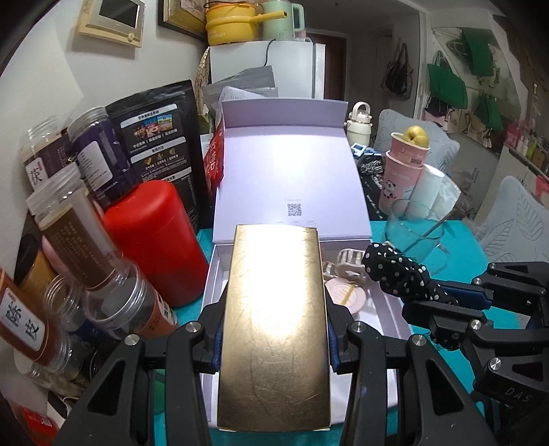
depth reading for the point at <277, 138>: 337 millimeters
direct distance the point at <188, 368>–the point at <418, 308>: 116 millimeters
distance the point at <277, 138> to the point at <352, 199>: 163 millimeters
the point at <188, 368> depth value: 55 millimeters
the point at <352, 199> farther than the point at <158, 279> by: 81 millimeters
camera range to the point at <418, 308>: 93 millimeters
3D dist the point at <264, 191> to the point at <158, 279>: 187 millimeters
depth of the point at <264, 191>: 299 millimeters
